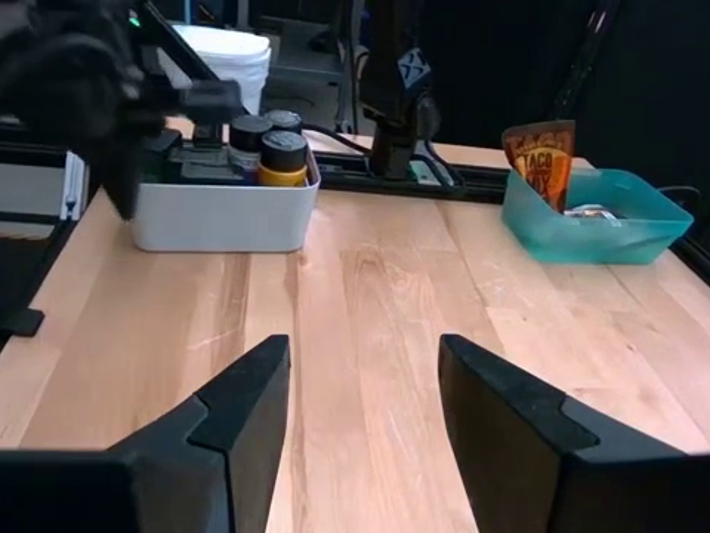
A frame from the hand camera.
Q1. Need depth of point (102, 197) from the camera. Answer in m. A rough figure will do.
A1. 0.52 m

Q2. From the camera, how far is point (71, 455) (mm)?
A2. 34 mm

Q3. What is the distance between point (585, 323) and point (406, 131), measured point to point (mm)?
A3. 299 mm

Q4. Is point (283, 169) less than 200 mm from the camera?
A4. no

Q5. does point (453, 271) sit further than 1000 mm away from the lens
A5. no

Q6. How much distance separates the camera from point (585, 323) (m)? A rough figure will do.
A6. 0.50 m

